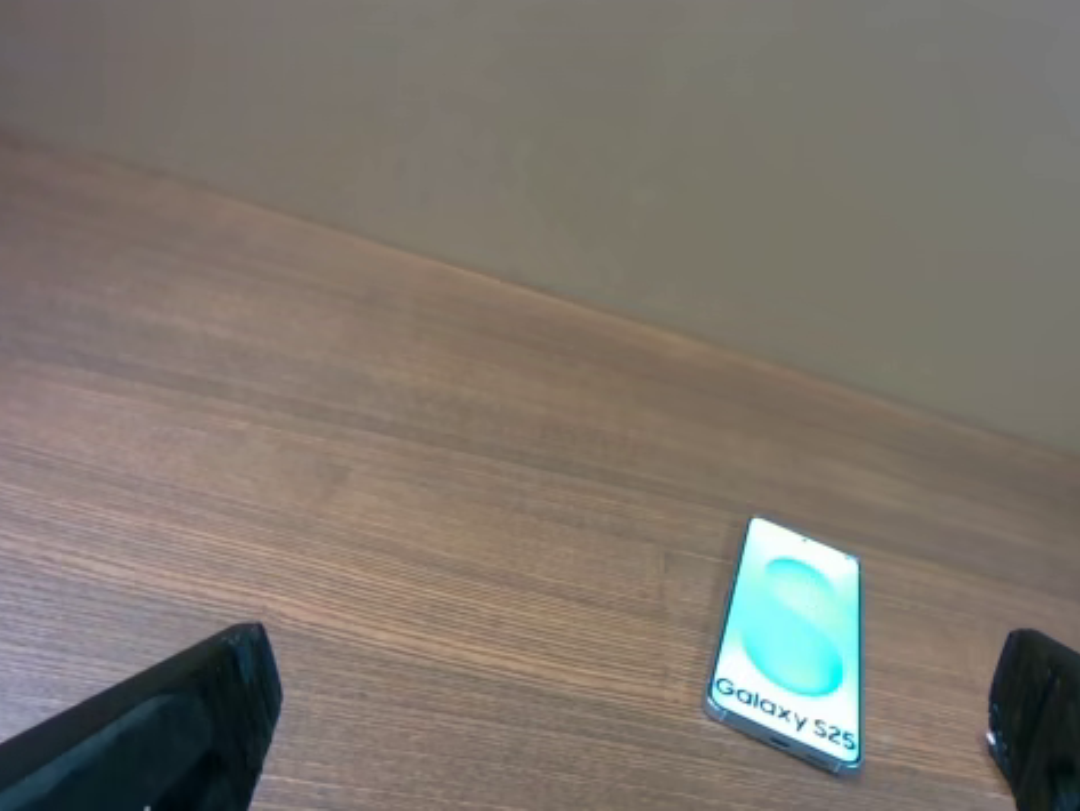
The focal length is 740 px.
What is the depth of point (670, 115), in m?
0.55
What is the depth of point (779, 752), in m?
0.30
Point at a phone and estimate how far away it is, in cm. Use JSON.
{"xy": [786, 686], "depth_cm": 33.2}
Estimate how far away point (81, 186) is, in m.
0.51
